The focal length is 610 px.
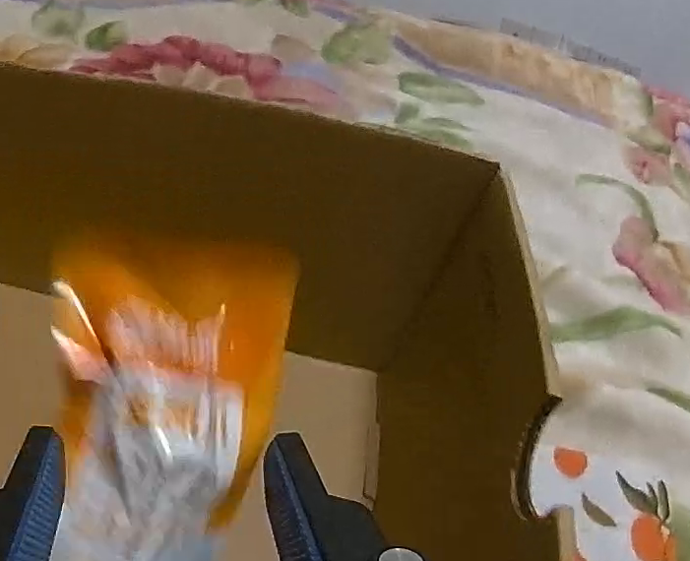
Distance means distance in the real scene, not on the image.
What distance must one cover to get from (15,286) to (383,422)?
195mm

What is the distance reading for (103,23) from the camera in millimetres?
599

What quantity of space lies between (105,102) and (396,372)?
0.17m

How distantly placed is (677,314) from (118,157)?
43.6 centimetres

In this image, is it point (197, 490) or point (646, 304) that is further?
point (646, 304)

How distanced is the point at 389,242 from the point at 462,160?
0.153 feet

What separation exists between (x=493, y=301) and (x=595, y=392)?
0.667ft

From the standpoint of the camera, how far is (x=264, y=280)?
132 millimetres

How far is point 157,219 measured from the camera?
0.24 m

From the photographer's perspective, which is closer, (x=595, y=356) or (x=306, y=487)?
(x=306, y=487)

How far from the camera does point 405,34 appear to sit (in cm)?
68.3

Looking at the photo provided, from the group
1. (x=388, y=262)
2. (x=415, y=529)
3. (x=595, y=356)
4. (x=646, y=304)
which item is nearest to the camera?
(x=415, y=529)

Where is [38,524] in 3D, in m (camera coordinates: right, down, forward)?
(-0.046, 0.039, 0.081)

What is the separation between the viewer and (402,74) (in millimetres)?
640

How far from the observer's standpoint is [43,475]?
0.09 meters

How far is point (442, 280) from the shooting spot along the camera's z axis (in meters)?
0.25

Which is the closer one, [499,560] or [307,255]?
[499,560]

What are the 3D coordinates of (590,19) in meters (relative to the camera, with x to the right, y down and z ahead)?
(0.702, -0.672, 1.434)

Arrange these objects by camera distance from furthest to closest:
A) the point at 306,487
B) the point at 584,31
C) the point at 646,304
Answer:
the point at 584,31 → the point at 646,304 → the point at 306,487

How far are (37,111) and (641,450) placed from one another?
366 mm

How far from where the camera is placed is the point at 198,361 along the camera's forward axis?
0.12 metres

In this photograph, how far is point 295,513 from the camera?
94 mm

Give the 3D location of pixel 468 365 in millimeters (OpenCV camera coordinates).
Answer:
(42, 28, 200)
